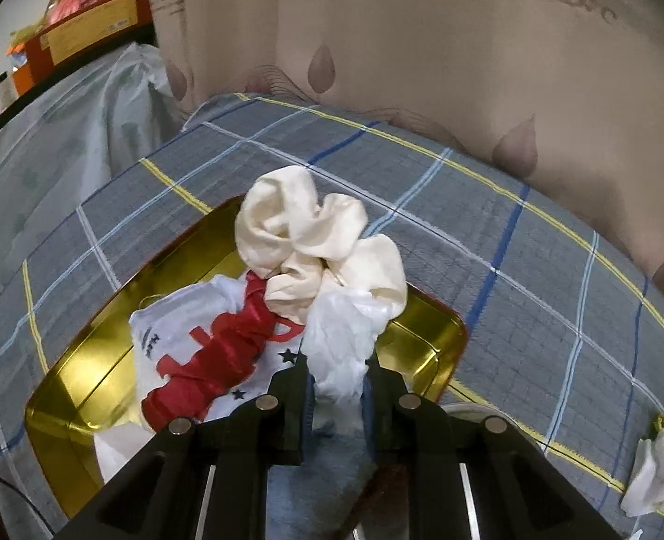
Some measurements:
> The spot at pixel <535, 352> — depth? Measure in meters. Return JSON.
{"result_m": 0.174}
> Is the spot at pixel <496, 178> nearer to the camera than the spot at pixel <332, 306>, or the other way round? Return JSON.
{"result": "spot at pixel <332, 306>"}
> Tell me the distance between the camera and the spot at pixel <301, 279>. Measure in meters. Return JSON.
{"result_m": 0.137}
> How far apart, point to point, are the spot at pixel <419, 237> and the spot at pixel <332, 306>? Measure in meters. Return JSON.
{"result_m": 0.143}
> Depth check: which is nearer the camera, the spot at pixel <316, 80> or the spot at pixel <419, 237>? Return JSON.
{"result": "spot at pixel <419, 237>"}
> In this picture, how far from the camera is the spot at pixel <176, 140>? Measure in meters. Return JSON.
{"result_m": 0.331}
> How far does the spot at pixel <301, 279> sit from the spot at pixel <176, 140>? Measure in meters. Return JSON.
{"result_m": 0.338}
